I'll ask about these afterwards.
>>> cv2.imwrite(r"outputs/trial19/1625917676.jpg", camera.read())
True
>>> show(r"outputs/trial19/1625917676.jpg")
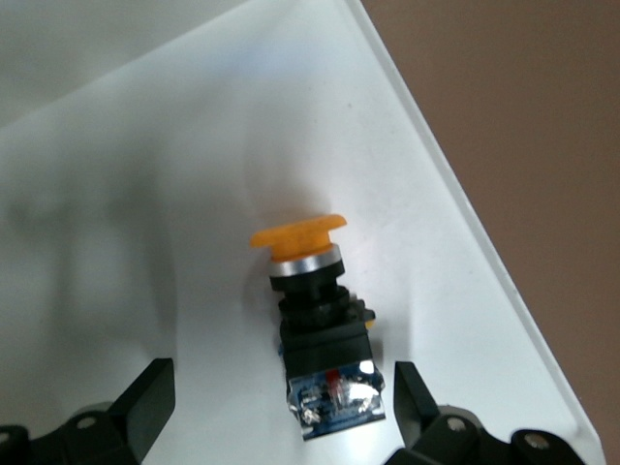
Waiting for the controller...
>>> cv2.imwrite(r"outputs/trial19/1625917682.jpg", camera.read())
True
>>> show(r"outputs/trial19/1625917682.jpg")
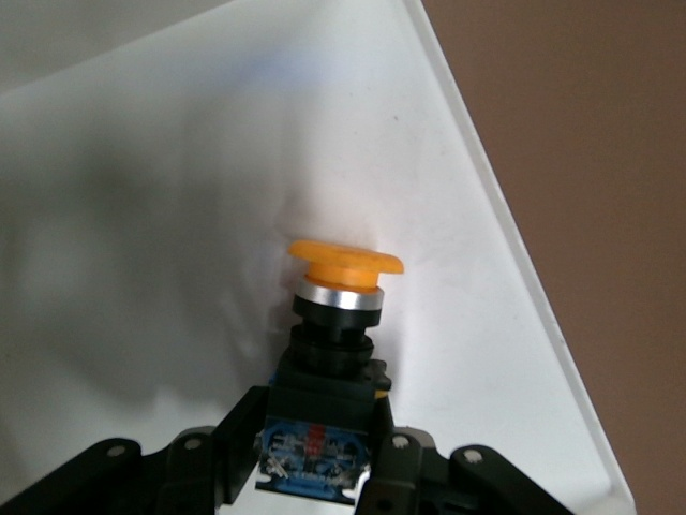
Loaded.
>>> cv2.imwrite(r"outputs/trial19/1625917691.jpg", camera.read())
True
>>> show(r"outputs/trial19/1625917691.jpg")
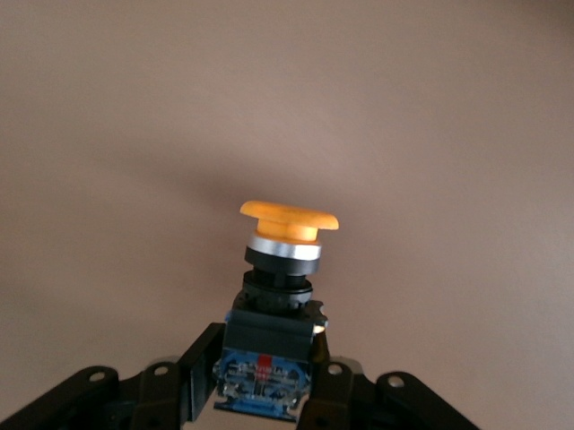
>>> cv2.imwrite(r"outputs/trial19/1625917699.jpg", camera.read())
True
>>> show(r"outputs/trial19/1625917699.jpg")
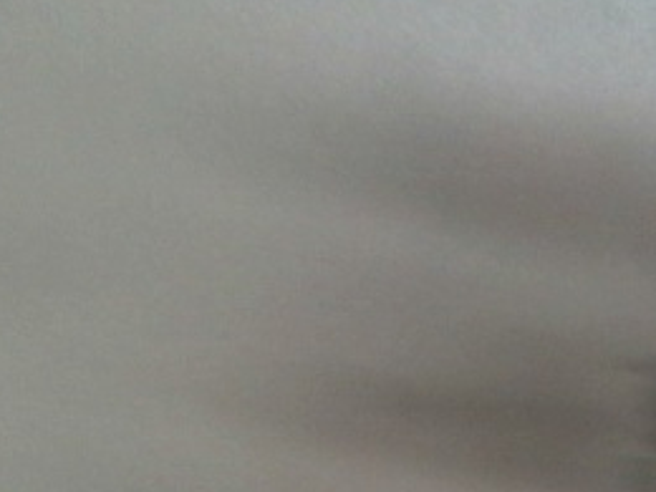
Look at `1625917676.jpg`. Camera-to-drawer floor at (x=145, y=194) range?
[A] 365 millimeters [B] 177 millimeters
[B]
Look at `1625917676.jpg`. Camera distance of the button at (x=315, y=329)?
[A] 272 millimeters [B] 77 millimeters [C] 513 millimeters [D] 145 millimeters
[D]
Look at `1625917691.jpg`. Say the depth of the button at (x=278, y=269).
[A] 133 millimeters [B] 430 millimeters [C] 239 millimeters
[A]
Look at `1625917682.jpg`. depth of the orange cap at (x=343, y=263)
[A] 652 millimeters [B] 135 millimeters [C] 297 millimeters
[B]
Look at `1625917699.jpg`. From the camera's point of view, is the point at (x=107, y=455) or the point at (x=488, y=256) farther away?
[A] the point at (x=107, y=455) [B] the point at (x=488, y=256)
[A]
